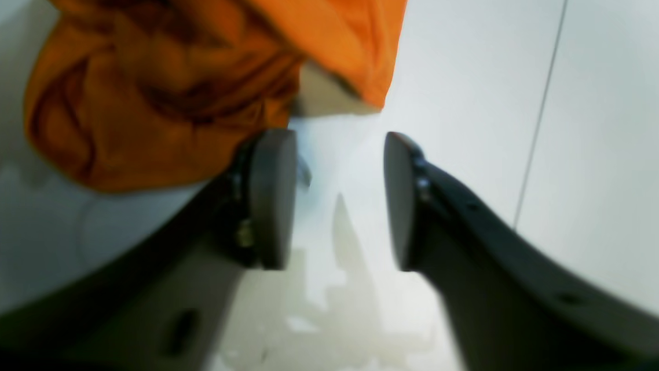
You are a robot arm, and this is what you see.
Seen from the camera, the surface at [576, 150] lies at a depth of 8.2in.
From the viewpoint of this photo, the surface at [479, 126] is 8.2in away.
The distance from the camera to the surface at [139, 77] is 7.1in.
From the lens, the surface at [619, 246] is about 8.2in away.
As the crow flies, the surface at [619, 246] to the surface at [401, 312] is 6.1in.
